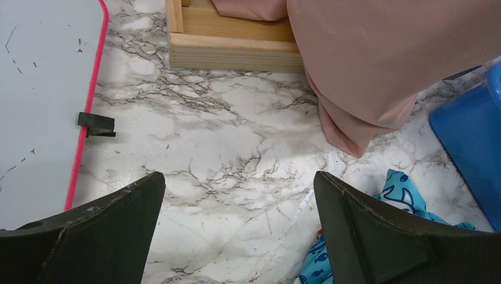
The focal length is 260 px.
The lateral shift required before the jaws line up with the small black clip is 14.4 centimeters to the left.
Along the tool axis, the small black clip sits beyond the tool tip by 9.8 centimeters.
